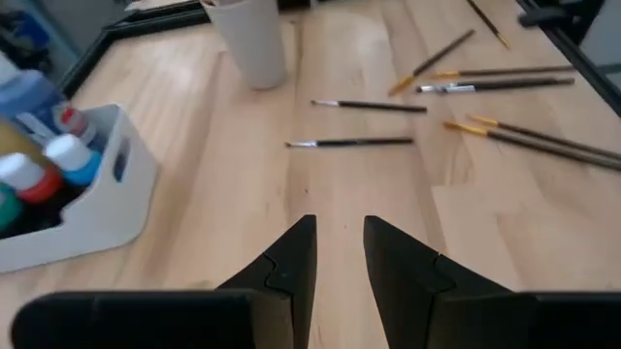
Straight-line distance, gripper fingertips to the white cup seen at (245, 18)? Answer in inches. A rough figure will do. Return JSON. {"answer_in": 12}
